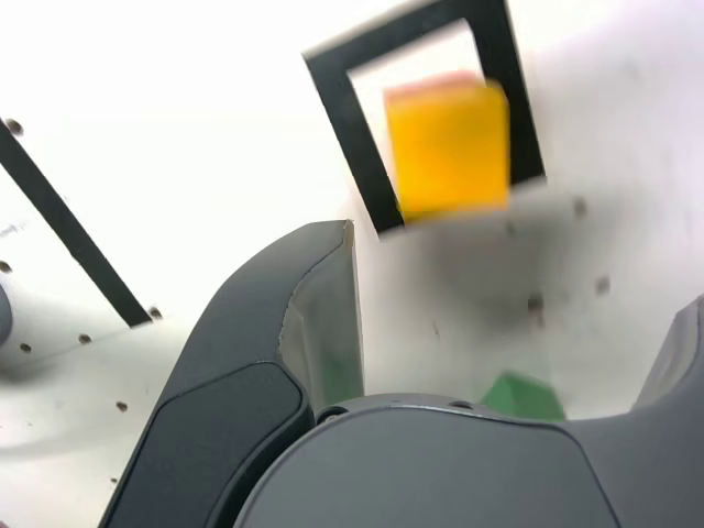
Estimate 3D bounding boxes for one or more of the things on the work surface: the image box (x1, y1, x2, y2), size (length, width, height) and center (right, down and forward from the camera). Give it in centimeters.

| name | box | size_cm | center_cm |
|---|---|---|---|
| yellow cube | [385, 73, 510, 221] | [5.3, 4.8, 5.1] | [4.3, -5.8, 20.3] |

